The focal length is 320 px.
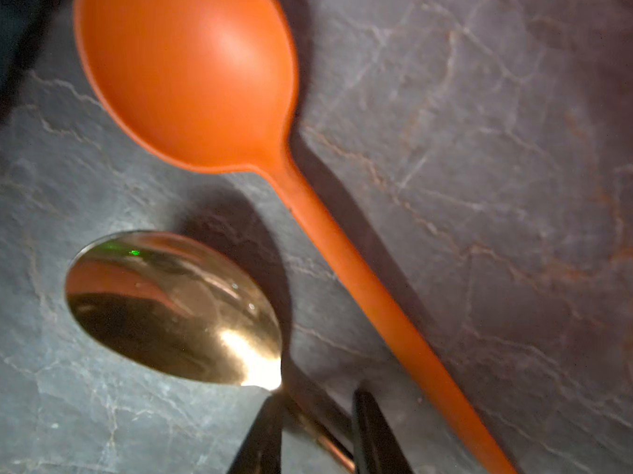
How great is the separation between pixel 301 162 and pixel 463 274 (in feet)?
0.170

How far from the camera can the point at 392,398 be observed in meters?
0.096

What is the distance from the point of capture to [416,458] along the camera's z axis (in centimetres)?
10.0

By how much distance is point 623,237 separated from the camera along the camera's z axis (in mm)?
81

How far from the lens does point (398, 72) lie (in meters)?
0.075

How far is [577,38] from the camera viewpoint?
71mm

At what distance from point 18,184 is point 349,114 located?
0.090 meters

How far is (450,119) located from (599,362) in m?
0.078

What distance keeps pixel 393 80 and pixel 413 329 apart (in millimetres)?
60

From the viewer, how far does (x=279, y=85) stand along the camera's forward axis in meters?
0.071

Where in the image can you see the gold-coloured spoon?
[174,310]

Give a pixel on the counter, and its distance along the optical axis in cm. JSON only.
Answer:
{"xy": [553, 203], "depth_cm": 8.0}

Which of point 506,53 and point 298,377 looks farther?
point 298,377

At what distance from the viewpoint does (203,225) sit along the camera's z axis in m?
0.085

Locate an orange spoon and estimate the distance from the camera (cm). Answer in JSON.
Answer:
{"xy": [188, 72], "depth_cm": 6.8}

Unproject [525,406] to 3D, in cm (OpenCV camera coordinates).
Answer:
(6.2, 4.7, 9.4)

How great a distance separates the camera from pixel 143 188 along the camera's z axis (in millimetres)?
84

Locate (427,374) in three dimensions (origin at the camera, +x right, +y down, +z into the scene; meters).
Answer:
(0.031, 0.036, 0.088)

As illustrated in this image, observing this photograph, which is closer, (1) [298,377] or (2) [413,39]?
(2) [413,39]
